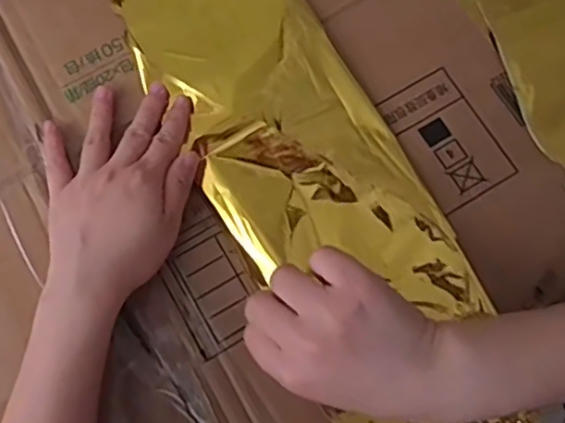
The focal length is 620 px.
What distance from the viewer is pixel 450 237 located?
0.427 meters

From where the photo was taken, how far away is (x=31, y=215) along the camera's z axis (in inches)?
16.13

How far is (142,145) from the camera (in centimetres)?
40.3

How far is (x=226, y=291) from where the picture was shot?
0.411m

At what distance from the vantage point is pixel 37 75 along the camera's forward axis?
43.3 centimetres

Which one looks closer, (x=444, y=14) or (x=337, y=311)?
(x=337, y=311)

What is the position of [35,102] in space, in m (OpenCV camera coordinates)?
(-0.176, -0.078, 0.428)

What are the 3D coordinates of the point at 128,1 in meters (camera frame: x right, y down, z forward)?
(-0.115, -0.157, 0.447)

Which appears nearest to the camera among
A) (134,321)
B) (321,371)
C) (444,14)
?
(321,371)

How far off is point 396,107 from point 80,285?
0.245 metres

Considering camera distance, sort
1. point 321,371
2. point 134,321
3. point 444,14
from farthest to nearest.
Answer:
point 444,14 > point 134,321 > point 321,371

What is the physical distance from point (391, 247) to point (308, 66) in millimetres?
138

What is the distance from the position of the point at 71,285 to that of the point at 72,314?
0.72 inches

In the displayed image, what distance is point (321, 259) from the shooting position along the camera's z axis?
1.132ft

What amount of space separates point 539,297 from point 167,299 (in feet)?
0.798

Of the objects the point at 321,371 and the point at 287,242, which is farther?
the point at 287,242

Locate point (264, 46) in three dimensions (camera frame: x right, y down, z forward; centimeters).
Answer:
(-1.3, -11.8, 43.8)

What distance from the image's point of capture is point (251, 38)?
1.444 ft

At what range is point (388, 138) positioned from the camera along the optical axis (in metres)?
0.435

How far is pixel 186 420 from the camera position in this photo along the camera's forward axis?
15.68 inches

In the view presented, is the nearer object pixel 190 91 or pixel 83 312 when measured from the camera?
pixel 83 312

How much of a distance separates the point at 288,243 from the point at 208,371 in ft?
0.314

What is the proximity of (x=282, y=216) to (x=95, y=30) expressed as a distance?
7.70 inches
